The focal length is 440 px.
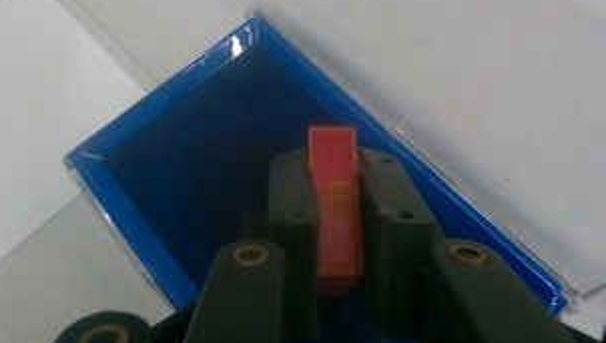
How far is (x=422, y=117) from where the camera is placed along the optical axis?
15.7 centimetres

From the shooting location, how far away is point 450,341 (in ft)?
0.213

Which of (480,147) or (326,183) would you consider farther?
(480,147)

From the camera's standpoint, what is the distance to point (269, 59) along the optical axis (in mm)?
151

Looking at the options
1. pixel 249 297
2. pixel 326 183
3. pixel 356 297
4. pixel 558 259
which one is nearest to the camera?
pixel 249 297

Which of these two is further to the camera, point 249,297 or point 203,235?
point 203,235

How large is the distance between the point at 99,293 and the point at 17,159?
0.064 meters

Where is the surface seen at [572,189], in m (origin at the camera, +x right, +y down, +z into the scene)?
(0.088, 0.006, 0.144)

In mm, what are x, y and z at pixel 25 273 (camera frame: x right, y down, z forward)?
(-94, 34, 144)

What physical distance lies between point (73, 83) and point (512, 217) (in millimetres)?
170

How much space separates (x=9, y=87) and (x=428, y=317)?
181 mm

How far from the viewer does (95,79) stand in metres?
0.171

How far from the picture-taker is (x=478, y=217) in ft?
0.407

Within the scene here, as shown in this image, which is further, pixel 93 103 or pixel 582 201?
pixel 93 103

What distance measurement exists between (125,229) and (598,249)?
14.6 cm

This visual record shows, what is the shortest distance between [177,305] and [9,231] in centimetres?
7.5

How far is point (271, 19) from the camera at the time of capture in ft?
0.580

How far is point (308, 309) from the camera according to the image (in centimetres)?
8.0

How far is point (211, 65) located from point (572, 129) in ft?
0.416

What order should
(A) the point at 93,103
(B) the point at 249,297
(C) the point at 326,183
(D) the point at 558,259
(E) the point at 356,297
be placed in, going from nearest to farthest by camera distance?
(B) the point at 249,297, (C) the point at 326,183, (E) the point at 356,297, (D) the point at 558,259, (A) the point at 93,103

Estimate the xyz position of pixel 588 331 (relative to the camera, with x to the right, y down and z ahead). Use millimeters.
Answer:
(83, 47, 129)

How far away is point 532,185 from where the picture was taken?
0.477 feet

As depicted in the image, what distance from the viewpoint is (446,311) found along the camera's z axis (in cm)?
6.4
